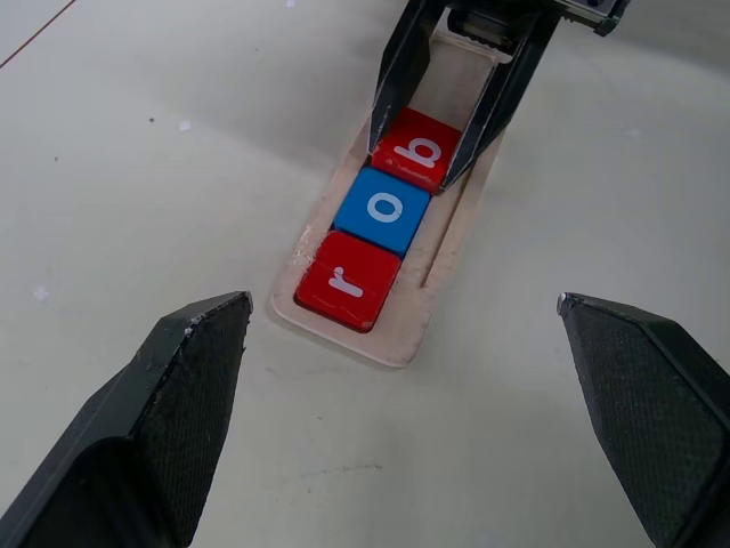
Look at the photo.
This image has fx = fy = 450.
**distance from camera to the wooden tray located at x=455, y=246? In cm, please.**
18.3

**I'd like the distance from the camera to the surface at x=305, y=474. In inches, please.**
6.1

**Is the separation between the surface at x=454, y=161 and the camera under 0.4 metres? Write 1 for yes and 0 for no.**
1

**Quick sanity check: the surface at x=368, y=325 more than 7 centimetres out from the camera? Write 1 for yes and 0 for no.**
1

